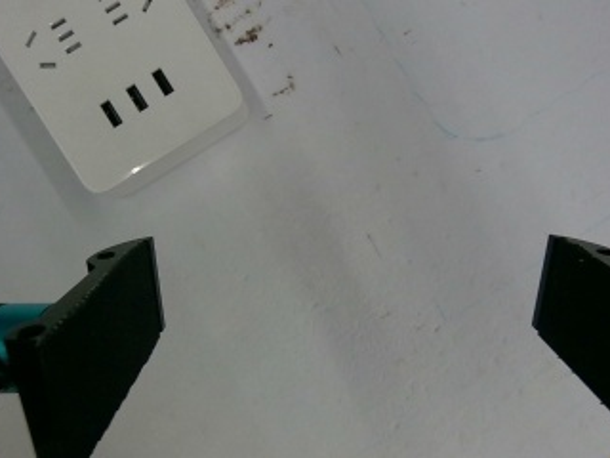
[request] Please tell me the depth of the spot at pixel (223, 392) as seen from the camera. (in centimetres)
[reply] 22.6
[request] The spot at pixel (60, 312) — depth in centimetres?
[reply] 6.8
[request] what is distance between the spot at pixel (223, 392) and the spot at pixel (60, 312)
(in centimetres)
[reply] 17.6
